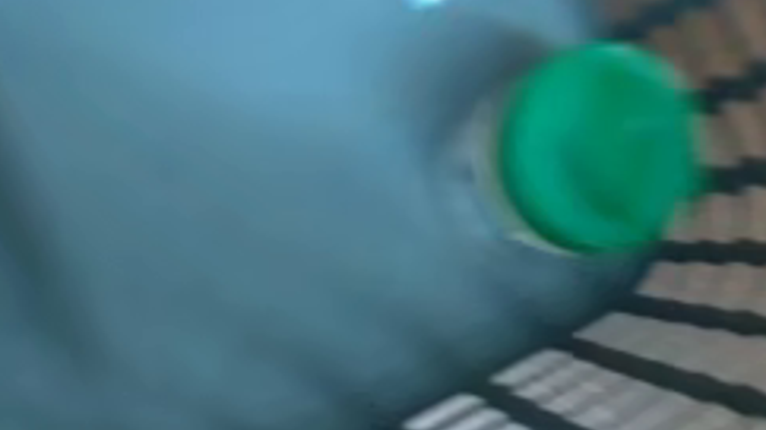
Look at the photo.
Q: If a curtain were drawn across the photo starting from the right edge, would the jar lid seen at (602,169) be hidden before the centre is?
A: yes
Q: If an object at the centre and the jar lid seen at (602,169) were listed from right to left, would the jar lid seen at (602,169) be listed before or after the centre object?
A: before
